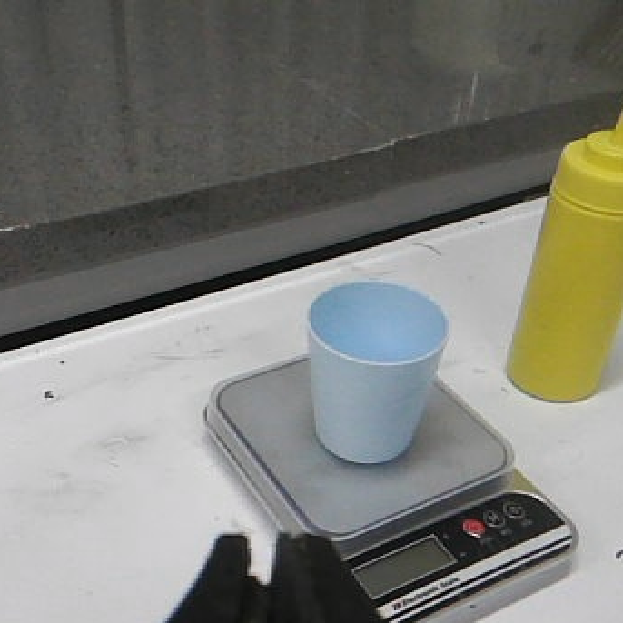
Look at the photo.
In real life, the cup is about 10.0 centimeters long.
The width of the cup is 6.5 centimeters.
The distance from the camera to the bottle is 50.9 centimeters.
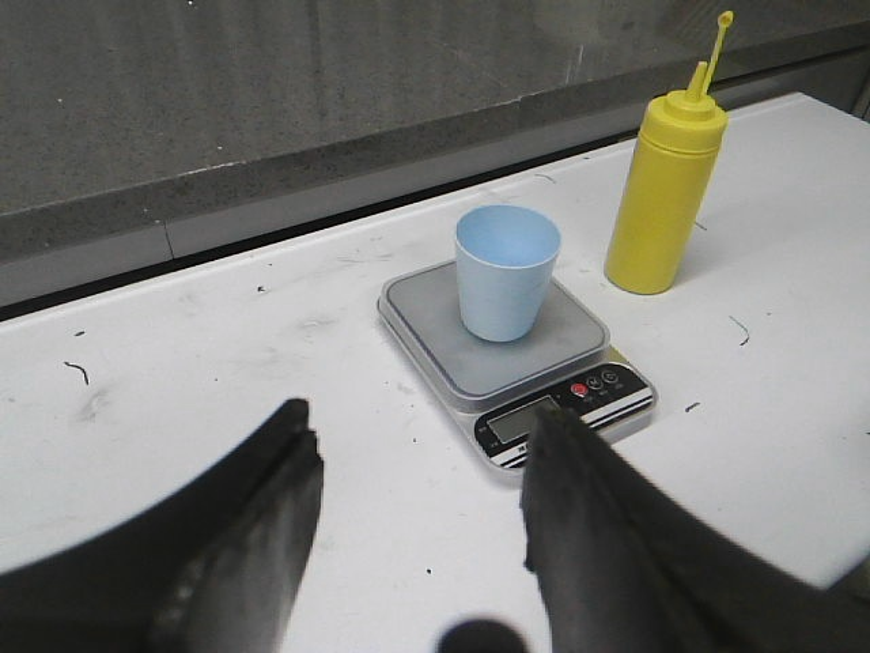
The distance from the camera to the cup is 50.6 centimeters.
